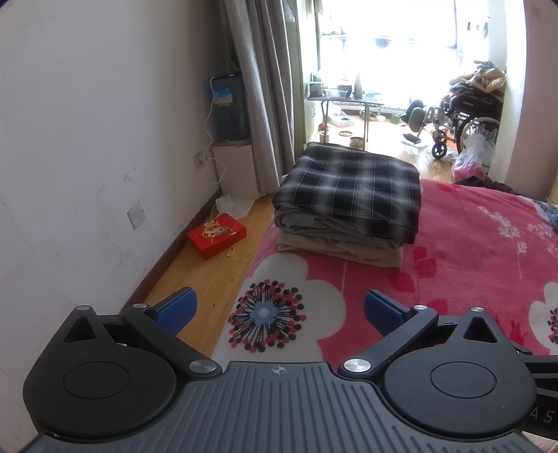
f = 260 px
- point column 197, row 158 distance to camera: 120 centimetres
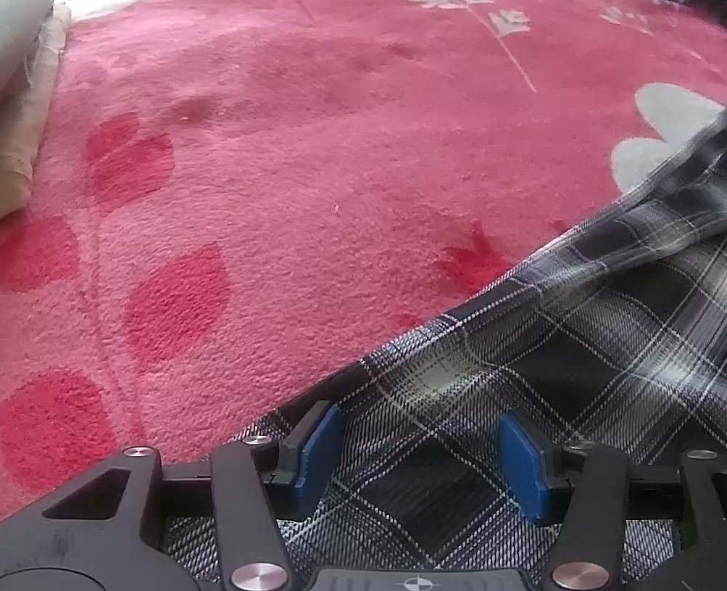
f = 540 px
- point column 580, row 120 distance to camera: 27 centimetres
